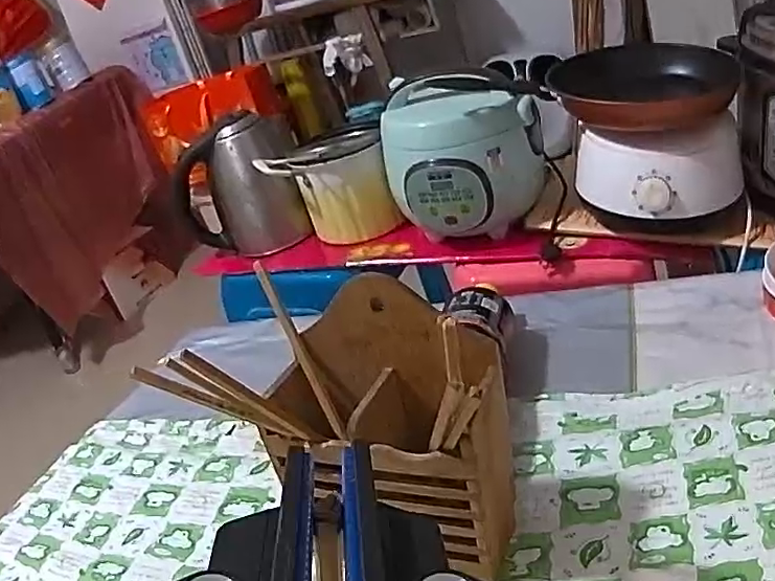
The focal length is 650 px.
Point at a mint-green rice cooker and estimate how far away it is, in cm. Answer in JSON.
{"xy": [463, 164], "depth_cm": 76.7}
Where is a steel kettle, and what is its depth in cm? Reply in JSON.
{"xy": [241, 190], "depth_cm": 98.9}
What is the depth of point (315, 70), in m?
1.992
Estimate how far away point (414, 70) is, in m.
2.068
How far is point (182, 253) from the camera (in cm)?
231.3
